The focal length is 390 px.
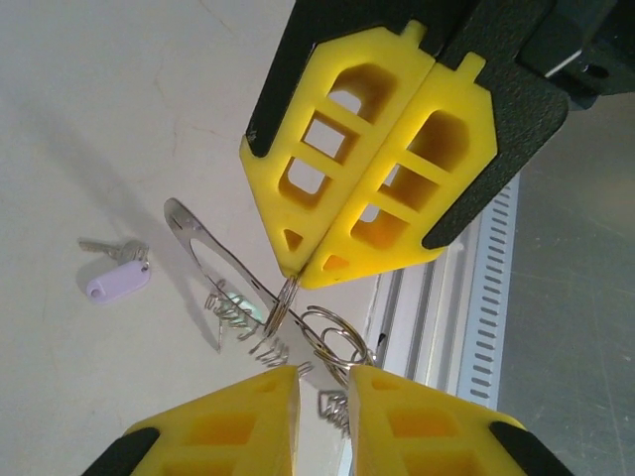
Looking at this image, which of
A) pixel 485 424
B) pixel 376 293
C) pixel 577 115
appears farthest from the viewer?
pixel 577 115

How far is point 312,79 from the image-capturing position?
0.231 feet

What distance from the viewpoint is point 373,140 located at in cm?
7.6

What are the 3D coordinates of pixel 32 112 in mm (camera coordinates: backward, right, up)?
(-338, -250, 110)

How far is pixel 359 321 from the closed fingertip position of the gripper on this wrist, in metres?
0.25

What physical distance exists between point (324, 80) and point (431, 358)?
1.051 feet

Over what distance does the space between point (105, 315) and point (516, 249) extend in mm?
384

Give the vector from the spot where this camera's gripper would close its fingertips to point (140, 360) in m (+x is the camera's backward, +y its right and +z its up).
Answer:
(-0.202, -0.137, -0.059)

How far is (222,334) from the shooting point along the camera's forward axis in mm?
314

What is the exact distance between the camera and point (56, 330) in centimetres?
29.0

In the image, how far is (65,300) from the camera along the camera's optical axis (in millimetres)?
298

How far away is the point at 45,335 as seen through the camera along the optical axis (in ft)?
0.94

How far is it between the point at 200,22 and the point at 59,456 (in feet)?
1.33

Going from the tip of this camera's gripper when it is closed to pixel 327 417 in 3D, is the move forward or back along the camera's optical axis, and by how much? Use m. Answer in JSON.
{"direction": "forward", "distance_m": 0.217}

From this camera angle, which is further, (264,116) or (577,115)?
(577,115)

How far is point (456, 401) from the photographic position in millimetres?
71

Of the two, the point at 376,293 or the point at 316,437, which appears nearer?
the point at 316,437

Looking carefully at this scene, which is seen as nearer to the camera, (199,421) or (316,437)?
(199,421)

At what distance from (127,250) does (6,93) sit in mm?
181

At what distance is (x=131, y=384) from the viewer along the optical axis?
29.0cm

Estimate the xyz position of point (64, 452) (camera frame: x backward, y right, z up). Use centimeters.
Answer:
(-26.9, -17.6, -15.0)

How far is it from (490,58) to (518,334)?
36.5 cm

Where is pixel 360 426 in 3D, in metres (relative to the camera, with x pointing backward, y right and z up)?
(-0.067, 0.007, -0.033)

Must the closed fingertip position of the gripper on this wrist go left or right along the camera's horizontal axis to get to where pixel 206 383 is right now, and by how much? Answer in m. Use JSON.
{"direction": "left", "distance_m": 0.088}

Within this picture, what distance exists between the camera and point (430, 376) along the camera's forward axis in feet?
1.11

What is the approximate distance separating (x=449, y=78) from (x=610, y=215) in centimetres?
48.2

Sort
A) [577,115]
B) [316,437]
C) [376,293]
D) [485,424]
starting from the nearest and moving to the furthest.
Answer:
[485,424]
[316,437]
[376,293]
[577,115]
